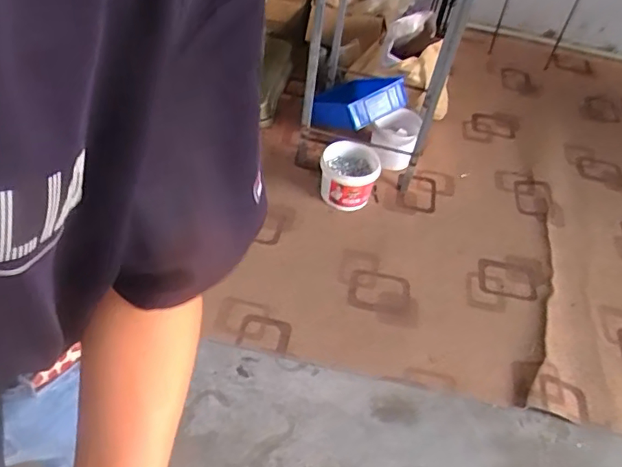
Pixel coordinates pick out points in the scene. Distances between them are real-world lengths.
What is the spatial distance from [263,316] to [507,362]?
661 mm

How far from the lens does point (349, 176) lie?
171.1 centimetres

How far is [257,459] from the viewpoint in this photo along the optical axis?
4.007 ft

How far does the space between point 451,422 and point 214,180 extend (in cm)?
117.1

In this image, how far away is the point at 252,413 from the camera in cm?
129.1

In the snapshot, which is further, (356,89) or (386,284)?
(356,89)

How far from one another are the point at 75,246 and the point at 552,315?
1.571 m

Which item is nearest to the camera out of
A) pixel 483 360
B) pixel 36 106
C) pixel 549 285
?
pixel 36 106

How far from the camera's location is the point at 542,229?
172.5 cm

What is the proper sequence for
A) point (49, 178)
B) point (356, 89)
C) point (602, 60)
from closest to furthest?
point (49, 178), point (356, 89), point (602, 60)

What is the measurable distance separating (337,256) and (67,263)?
1386mm

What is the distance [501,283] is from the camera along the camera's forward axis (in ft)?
5.221

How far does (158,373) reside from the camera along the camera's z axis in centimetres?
33.8

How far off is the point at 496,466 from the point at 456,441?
10.0 cm

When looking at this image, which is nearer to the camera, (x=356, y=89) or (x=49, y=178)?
(x=49, y=178)

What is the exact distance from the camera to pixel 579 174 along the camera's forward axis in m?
1.850

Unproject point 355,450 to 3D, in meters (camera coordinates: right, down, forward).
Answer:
(0.103, 0.503, 1.252)

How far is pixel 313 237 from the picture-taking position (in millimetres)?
1729

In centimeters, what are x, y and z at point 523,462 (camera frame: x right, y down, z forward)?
(49.6, 53.4, 125.8)

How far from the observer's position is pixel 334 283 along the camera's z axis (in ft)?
5.265

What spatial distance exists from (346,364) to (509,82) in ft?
5.110

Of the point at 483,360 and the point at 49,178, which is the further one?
the point at 483,360

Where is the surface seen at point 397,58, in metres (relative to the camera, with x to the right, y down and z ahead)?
(0.307, -0.618, 1.905)
